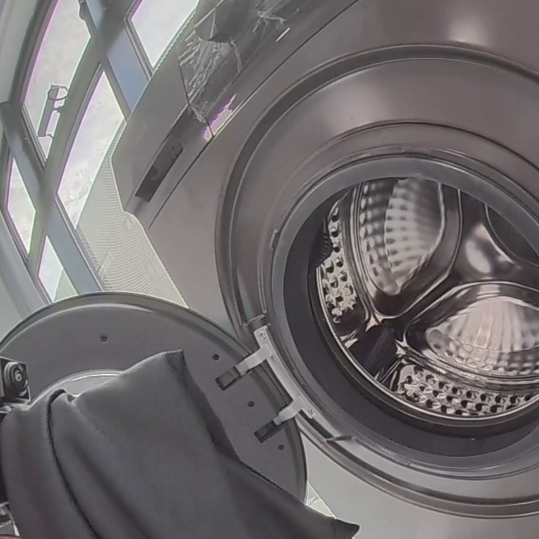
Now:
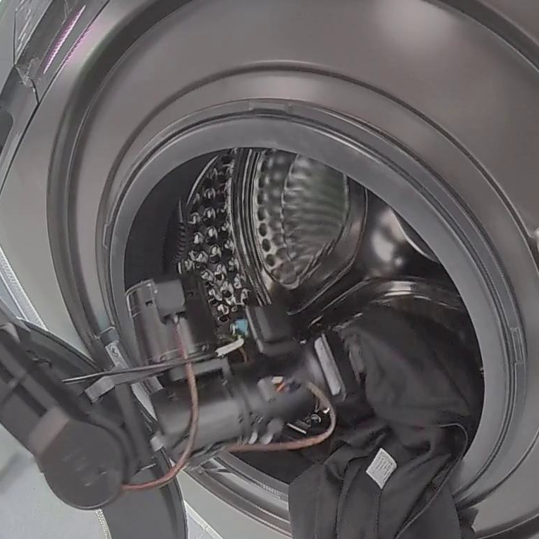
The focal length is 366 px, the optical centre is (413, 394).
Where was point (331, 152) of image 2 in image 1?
[455, 179]
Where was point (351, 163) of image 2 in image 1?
[470, 186]
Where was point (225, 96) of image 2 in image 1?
[374, 139]
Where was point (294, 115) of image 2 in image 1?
[428, 154]
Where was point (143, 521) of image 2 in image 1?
[271, 478]
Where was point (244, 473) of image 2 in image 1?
[362, 438]
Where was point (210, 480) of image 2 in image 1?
[328, 448]
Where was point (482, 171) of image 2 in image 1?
out of view
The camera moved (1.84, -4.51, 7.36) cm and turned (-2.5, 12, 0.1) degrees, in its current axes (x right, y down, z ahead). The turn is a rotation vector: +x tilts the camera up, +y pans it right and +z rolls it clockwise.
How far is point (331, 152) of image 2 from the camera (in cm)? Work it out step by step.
Same point in image 1: (455, 179)
Lens distortion: too large to triangulate
Depth by eye ≈ 14.3 cm
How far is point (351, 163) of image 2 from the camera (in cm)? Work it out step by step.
Same point in image 1: (470, 186)
Lens distortion: too large to triangulate
Depth by eye ≈ 14.5 cm
